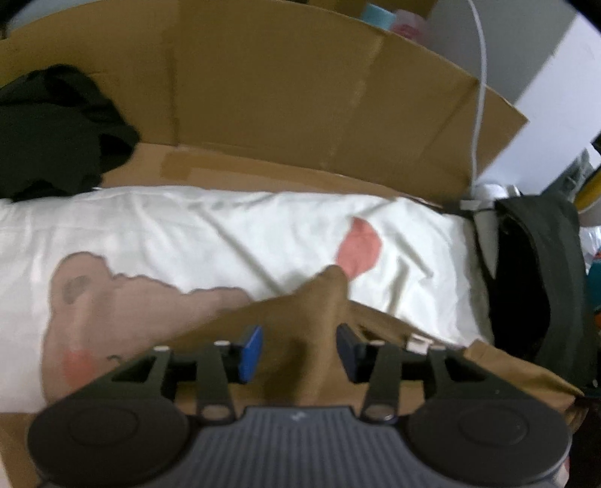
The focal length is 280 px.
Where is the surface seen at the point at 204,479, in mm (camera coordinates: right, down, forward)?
(-17, 40, 38)

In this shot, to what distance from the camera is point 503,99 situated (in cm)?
23.1

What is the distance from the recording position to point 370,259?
30.7 cm

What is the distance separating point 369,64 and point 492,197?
0.931 feet

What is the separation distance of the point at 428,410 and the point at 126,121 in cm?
44.1

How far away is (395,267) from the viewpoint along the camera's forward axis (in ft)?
1.017

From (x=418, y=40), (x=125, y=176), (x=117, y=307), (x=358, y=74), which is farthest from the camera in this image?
(x=418, y=40)

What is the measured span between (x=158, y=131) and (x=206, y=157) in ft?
0.273

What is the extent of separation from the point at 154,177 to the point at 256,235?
17.0 cm

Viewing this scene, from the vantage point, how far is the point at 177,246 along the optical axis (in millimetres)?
251

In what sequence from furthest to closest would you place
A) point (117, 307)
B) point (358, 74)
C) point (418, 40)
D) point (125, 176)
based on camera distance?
point (418, 40)
point (125, 176)
point (358, 74)
point (117, 307)

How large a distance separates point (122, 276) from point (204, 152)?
0.702 feet

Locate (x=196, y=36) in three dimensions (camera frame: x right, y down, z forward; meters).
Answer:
(-0.110, -0.249, 0.210)

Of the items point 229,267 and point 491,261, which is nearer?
point 229,267

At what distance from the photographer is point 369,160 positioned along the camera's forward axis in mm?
362

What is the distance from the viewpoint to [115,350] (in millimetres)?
192

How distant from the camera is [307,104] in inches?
11.46

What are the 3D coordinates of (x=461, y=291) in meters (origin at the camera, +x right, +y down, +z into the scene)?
(0.221, 0.035, 0.327)

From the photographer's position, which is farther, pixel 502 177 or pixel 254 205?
pixel 502 177

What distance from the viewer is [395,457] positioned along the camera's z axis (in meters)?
0.044

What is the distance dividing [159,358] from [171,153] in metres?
0.339

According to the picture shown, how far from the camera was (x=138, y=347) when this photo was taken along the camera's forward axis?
201 millimetres

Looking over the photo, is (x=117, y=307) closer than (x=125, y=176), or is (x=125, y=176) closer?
(x=117, y=307)
